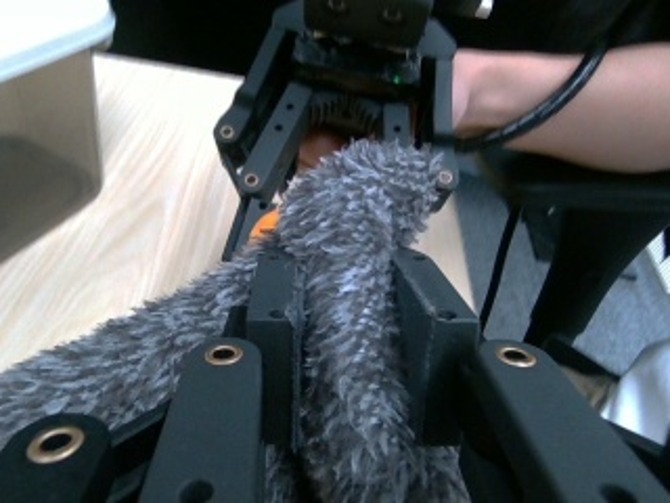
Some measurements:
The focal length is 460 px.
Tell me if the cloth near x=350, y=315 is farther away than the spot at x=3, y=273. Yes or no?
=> No
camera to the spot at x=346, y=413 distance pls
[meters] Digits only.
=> 0.079
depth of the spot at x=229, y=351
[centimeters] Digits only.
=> 7.1
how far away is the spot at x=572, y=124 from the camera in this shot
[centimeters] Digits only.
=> 32.8
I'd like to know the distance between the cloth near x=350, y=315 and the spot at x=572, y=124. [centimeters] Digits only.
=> 30.4
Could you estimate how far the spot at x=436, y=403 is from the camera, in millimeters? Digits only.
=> 80
